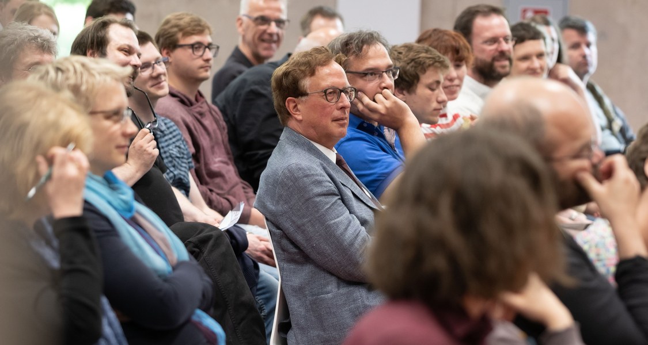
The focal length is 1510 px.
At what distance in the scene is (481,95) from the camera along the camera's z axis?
8266 millimetres

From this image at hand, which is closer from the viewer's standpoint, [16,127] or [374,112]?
[16,127]

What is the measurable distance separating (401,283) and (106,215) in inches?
45.9

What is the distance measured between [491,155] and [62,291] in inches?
39.8

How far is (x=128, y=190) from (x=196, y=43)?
13.4 feet

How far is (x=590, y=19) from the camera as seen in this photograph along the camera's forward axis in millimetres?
13836

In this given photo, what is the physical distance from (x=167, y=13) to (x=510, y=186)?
9.83 metres

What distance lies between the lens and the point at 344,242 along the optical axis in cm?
441

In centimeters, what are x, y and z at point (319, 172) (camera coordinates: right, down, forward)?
(-1, 0, 459)

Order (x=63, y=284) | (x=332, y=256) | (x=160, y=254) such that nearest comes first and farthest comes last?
(x=63, y=284)
(x=160, y=254)
(x=332, y=256)

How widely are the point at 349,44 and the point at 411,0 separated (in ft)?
22.8

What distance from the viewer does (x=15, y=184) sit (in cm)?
304

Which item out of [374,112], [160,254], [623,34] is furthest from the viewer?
[623,34]

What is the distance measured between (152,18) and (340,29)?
168cm

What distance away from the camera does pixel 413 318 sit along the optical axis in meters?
2.18

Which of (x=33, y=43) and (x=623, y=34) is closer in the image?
(x=33, y=43)

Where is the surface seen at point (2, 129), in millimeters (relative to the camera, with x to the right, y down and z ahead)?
(-655, -87, 3084)

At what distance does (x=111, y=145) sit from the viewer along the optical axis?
346 centimetres

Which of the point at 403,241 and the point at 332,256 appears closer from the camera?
the point at 403,241

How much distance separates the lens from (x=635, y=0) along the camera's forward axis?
45.7ft

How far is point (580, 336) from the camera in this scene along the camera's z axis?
2.82m

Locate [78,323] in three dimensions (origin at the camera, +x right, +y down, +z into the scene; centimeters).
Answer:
(-47, 29, 287)

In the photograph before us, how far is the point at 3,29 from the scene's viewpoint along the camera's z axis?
5.18 m
